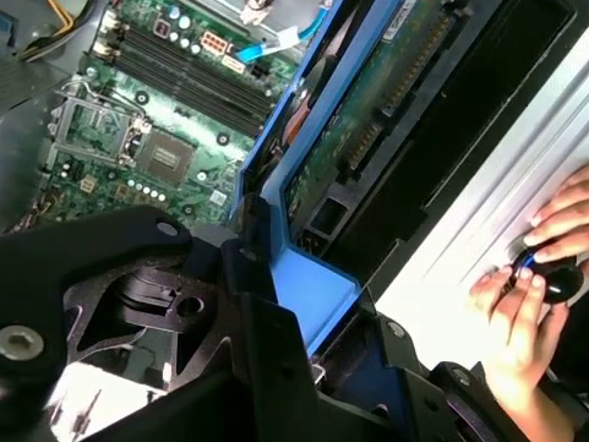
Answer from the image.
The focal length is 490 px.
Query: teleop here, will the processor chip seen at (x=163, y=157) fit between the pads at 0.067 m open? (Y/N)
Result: Y
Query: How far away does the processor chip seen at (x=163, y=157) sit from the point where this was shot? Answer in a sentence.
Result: I'd say 0.426 m.
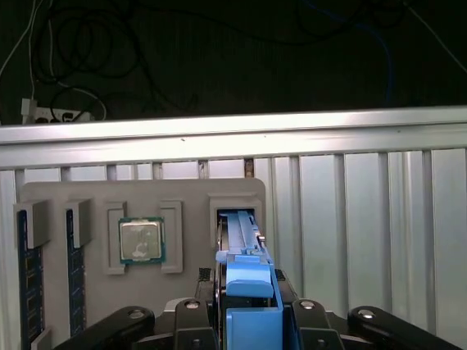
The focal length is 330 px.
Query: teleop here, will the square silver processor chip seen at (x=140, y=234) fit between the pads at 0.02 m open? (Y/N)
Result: N
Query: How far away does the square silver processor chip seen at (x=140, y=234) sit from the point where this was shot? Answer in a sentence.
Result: I'd say 0.261 m.
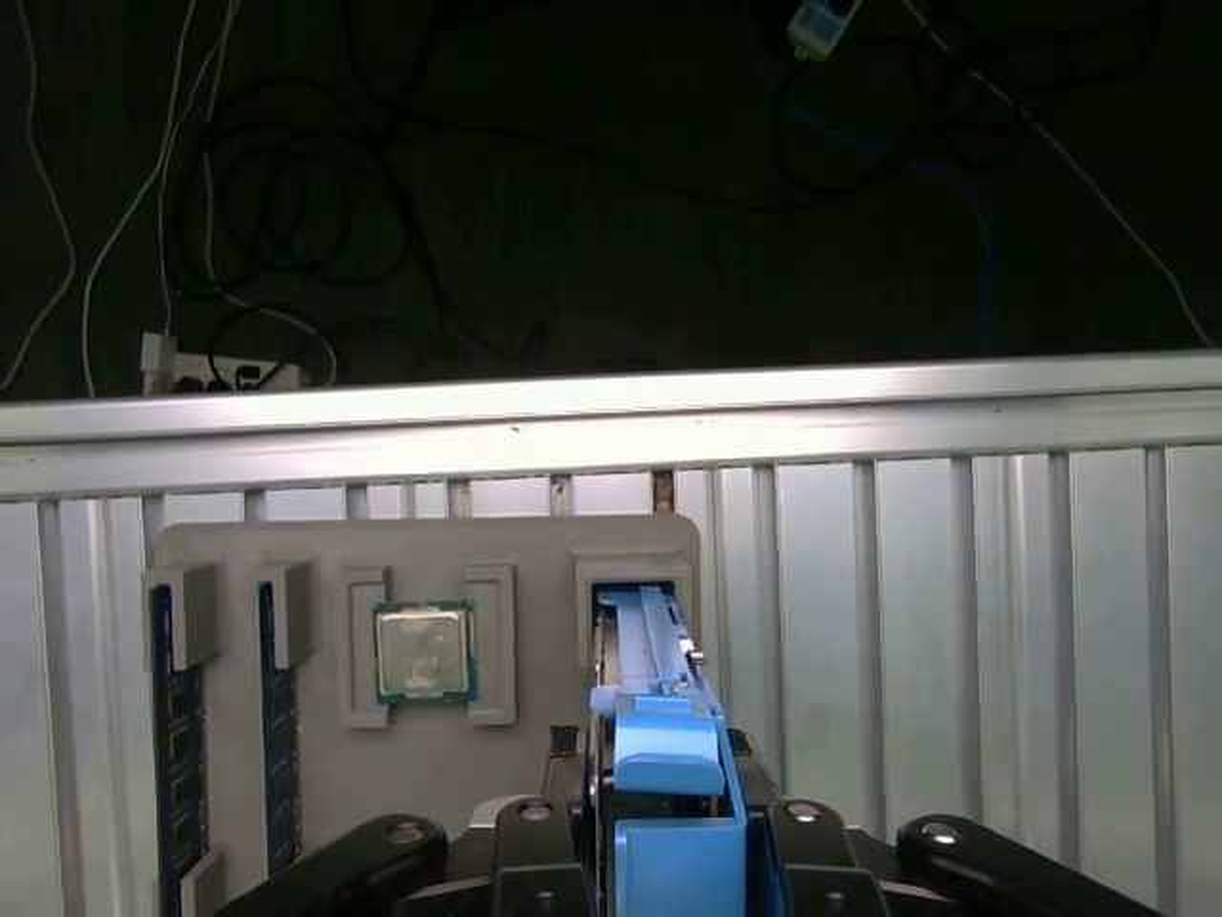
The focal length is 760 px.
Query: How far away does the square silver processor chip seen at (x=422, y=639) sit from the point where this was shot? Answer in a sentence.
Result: I'd say 0.275 m.
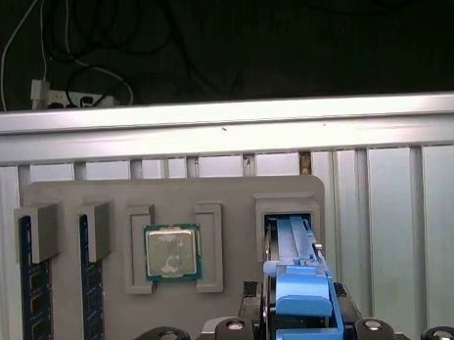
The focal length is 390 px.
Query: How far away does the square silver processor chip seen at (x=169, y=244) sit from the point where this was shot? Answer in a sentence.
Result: I'd say 0.253 m.
